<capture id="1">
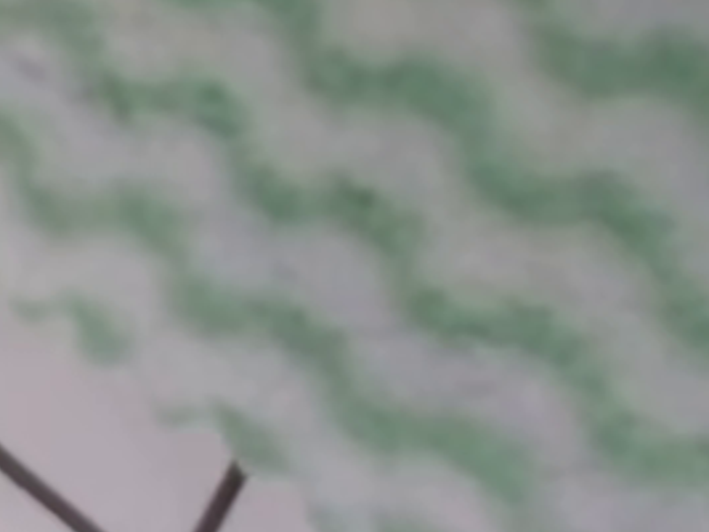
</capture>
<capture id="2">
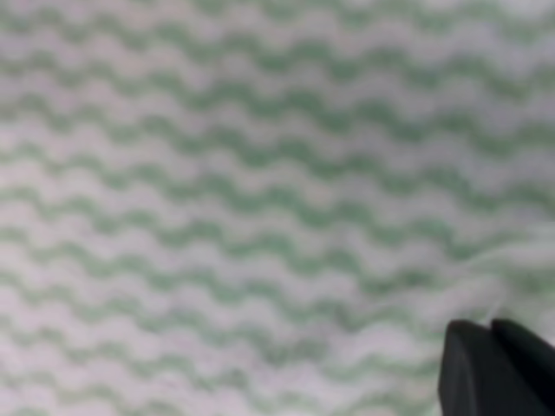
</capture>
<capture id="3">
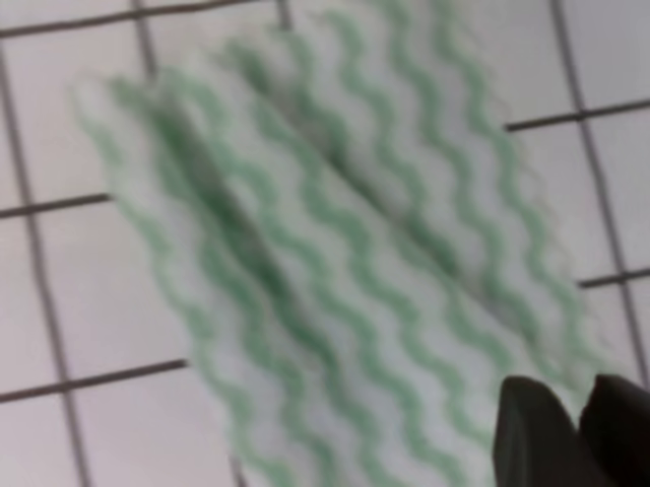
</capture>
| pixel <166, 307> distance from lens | 185 mm |
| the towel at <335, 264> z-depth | 192 mm |
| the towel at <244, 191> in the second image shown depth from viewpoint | 167 mm |
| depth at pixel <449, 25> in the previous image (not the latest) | 157 mm |
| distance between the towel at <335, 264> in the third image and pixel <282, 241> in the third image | 18 mm |
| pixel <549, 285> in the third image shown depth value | 202 mm |
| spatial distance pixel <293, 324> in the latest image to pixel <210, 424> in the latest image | 39 mm |
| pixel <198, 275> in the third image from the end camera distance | 174 mm |
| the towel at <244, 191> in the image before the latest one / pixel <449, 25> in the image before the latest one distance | 78 mm |
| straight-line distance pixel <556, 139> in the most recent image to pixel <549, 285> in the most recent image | 48 mm |
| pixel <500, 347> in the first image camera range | 158 mm |
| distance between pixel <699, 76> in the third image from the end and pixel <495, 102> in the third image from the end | 21 mm |
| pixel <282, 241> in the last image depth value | 192 mm |
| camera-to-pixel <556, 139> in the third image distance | 203 mm |
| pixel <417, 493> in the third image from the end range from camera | 163 mm |
